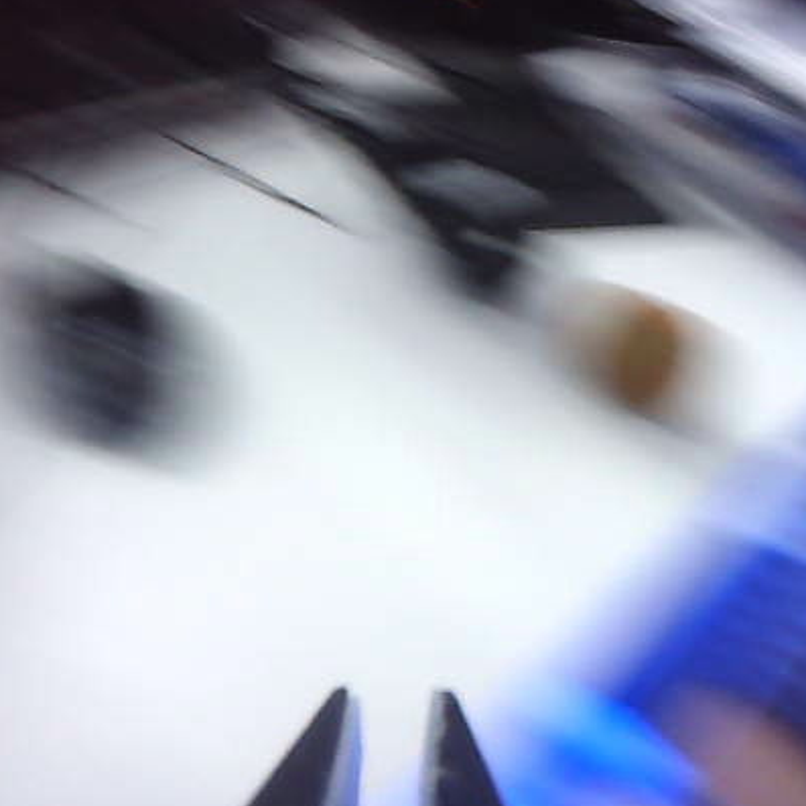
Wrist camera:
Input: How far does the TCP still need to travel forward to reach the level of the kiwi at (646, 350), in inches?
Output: 13.2 inches.
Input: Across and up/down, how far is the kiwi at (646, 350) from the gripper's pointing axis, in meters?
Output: It's 0.087 meters right and 0.150 meters down.
